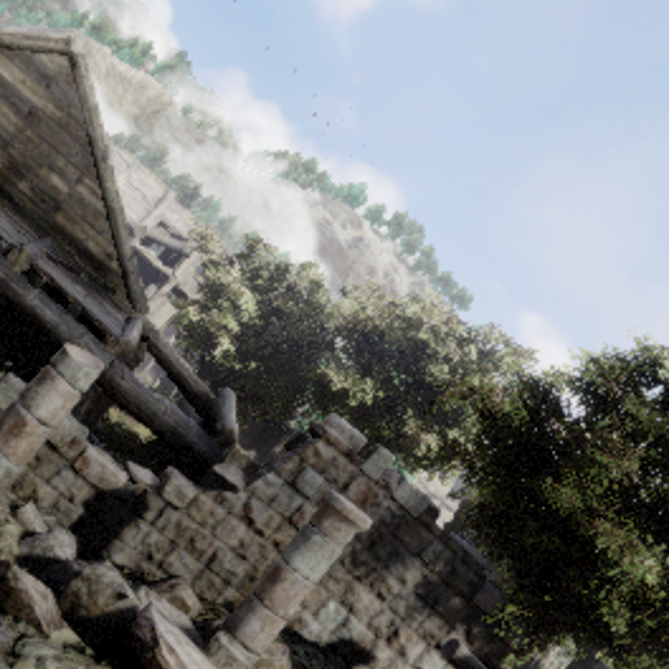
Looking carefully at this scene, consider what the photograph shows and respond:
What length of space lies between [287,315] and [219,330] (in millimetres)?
2570

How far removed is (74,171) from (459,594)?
393 inches

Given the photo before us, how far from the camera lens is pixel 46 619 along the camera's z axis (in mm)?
7849

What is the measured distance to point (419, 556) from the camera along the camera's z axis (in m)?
12.6

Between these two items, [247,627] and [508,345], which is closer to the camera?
[247,627]

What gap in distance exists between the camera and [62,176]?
14875mm

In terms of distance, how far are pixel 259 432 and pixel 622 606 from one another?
102ft

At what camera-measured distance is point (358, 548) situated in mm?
12338

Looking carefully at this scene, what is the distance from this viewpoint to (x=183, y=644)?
320 inches

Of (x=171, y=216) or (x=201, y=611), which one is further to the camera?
(x=171, y=216)

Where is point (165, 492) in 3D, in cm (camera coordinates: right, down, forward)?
(-242, 223, 1119)

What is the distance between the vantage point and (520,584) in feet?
43.5

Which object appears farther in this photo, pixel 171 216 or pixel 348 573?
pixel 171 216

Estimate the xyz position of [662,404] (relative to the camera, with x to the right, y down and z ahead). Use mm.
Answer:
(5165, 1141, 14974)

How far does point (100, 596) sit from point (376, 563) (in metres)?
5.09

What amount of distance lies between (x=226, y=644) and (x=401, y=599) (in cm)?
452

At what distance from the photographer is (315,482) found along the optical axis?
1199 cm

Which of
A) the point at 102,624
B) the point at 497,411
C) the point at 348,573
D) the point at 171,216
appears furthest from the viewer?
the point at 171,216

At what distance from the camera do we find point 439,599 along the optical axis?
12.8 m

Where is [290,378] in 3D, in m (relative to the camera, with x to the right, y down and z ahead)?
(-1.68, 1.46, 27.20)

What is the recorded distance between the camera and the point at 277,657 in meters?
9.62

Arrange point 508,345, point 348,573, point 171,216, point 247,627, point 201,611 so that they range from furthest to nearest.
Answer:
point 171,216 → point 508,345 → point 348,573 → point 201,611 → point 247,627

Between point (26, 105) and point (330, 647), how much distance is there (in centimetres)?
1097
